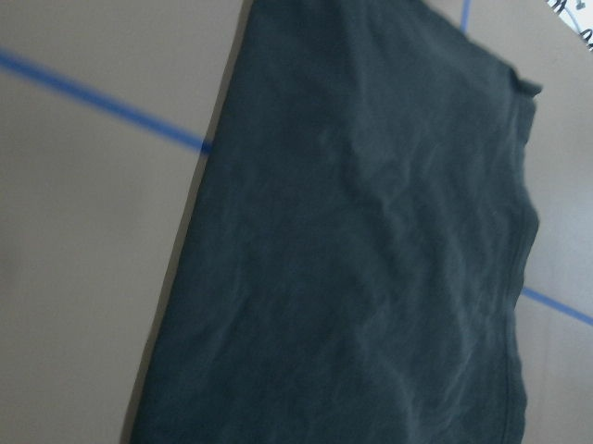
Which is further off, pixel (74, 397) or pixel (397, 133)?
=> pixel (397, 133)
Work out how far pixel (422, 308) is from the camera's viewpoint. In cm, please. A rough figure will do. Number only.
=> 37
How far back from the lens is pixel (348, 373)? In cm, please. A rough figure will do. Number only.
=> 32
